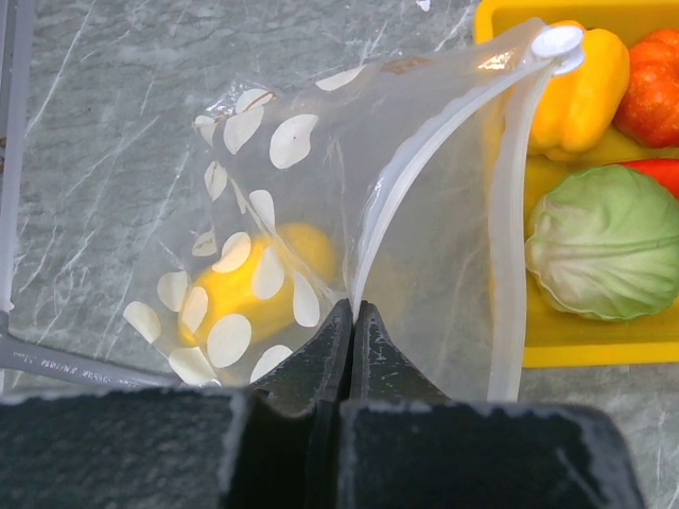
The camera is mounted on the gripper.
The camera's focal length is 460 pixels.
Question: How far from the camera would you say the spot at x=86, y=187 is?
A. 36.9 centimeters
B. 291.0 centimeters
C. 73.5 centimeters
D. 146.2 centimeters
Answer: A. 36.9 centimeters

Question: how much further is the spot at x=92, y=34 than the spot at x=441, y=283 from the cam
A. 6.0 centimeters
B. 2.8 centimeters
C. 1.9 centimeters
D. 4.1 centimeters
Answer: A. 6.0 centimeters

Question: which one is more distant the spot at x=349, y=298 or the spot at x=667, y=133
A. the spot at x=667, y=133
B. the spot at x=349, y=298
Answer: A. the spot at x=667, y=133

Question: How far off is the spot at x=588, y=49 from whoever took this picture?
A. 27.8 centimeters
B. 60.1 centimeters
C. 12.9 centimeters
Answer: A. 27.8 centimeters

